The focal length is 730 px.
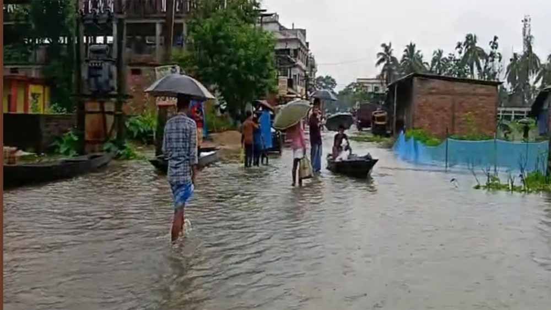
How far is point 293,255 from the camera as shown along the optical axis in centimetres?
812

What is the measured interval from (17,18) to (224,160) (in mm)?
26531

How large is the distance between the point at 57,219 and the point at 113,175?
6.59 meters

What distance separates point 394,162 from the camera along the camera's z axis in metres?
23.8

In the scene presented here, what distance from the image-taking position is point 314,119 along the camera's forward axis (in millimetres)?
17062

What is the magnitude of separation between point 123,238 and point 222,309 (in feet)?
11.4

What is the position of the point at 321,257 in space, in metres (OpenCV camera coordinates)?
(0.50, 1.11, 7.98)

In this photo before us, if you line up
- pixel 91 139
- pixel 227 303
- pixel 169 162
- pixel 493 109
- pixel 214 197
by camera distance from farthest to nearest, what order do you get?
pixel 493 109, pixel 91 139, pixel 214 197, pixel 169 162, pixel 227 303

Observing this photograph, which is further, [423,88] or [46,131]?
[423,88]

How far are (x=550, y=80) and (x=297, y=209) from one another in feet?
212

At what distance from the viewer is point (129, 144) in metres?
22.8

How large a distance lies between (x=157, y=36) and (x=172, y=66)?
28165 millimetres

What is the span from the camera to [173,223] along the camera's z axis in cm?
889

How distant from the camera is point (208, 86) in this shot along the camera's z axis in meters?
35.1

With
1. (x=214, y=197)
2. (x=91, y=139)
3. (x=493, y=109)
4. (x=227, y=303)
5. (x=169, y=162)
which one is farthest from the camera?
(x=493, y=109)

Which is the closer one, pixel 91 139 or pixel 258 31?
pixel 91 139

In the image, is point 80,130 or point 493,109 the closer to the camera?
point 80,130

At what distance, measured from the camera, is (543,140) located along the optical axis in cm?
2498

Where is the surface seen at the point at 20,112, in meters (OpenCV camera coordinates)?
(-11.74, -1.98, 33.75)

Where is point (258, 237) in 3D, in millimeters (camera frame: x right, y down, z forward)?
(-212, 1037, 9273)

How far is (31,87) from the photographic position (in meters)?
36.3

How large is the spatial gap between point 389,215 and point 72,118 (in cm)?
1443

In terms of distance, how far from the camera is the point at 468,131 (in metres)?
33.0
